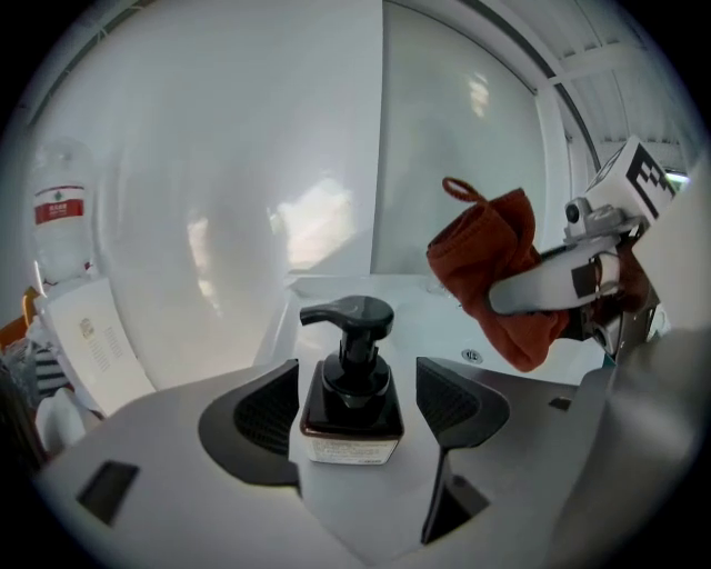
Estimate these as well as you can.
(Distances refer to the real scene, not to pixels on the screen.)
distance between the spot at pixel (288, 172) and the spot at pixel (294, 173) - 2 centimetres
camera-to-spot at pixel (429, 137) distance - 55 centimetres
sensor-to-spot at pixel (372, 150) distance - 40 centimetres
